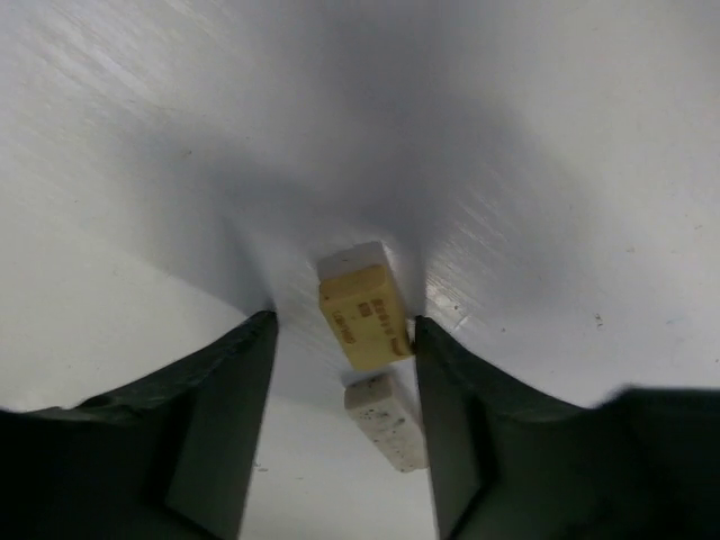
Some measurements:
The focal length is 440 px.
depth at the tiny tan block located at <362, 315>: 14 centimeters
distance the speckled beige bar located at <388, 422> to the tiny tan block located at <362, 315>: 6 centimeters
distance from the point at <375, 91> to the point at <227, 428>: 8 centimeters
